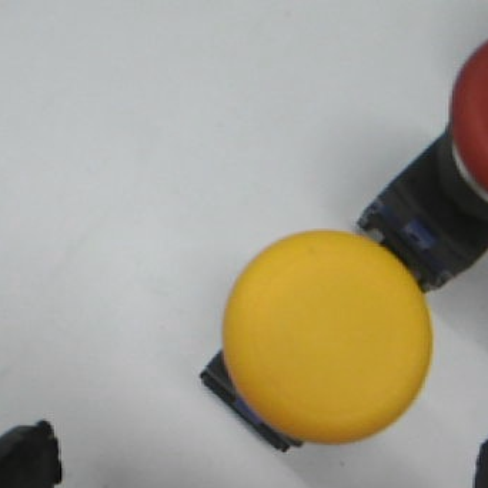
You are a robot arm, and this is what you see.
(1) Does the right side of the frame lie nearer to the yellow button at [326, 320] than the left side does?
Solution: Yes.
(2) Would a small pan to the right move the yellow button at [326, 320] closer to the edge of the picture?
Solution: No.
